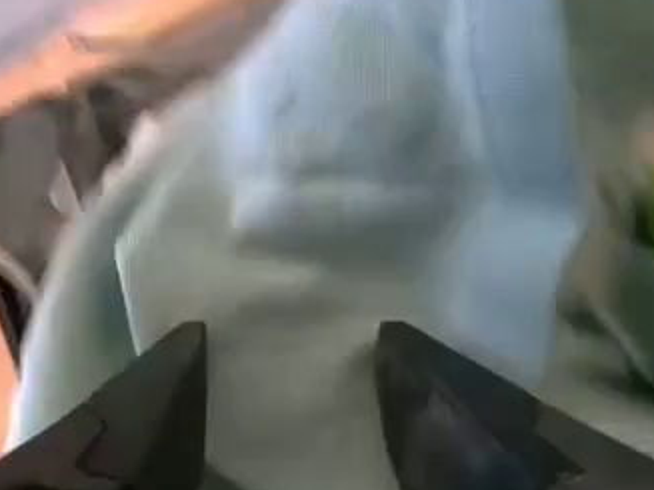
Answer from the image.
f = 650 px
Query: The spot at pixel (x=133, y=455) — depth?
Result: 0.061m.
Query: Looking at this photo, would you say the spot at pixel (x=155, y=351) is nearer to the camera than the spot at pixel (x=89, y=433)?
Result: No.
Query: Need depth of the spot at pixel (x=13, y=61) from the camera.
Result: 0.258m.
Query: For this image, determine the depth of the spot at pixel (x=179, y=11).
Result: 0.242m.
